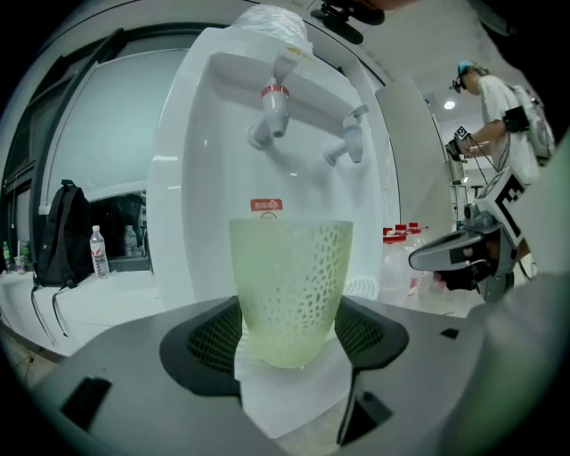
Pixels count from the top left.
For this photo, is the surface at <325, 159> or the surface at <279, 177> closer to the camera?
The surface at <279, 177>.
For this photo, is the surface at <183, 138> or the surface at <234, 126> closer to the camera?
The surface at <183, 138>.
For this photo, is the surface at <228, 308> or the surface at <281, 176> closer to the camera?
The surface at <228, 308>.
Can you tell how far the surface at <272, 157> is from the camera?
13.5 cm.
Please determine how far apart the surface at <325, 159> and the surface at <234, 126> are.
12.4 cm.
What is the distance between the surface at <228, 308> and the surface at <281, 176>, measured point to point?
13.3 cm.
